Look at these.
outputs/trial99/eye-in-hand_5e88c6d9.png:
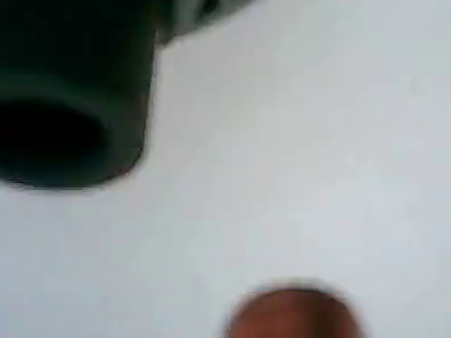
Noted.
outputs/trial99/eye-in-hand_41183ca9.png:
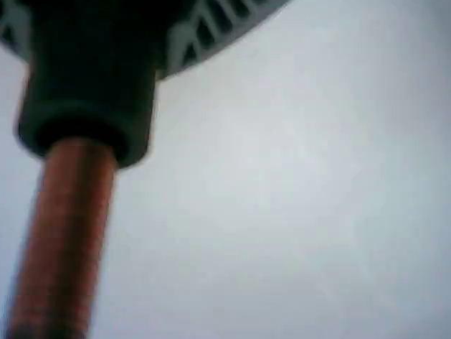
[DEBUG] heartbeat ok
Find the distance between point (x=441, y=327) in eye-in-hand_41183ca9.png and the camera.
9.3 inches

